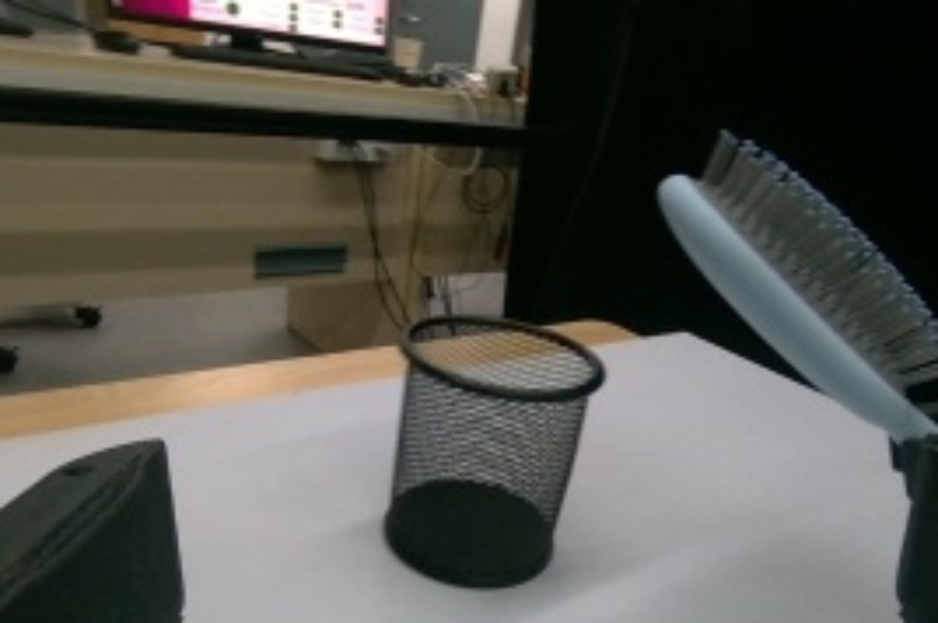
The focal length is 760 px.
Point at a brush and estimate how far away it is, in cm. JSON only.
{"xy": [806, 278], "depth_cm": 25.3}
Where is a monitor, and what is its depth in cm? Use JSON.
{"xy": [351, 36], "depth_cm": 177.7}
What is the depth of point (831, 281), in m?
0.25
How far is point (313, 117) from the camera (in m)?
1.17
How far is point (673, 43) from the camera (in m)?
1.46
